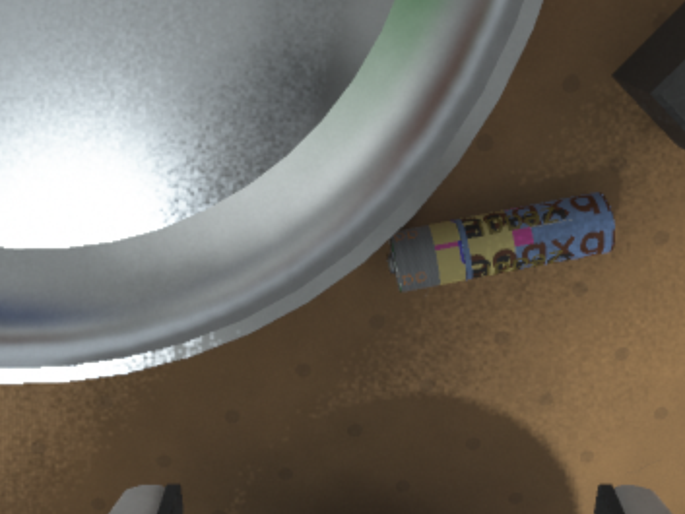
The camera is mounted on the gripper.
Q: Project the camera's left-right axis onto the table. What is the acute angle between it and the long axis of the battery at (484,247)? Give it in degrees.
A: 11 deg
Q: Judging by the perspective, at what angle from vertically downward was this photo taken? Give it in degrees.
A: 22 deg
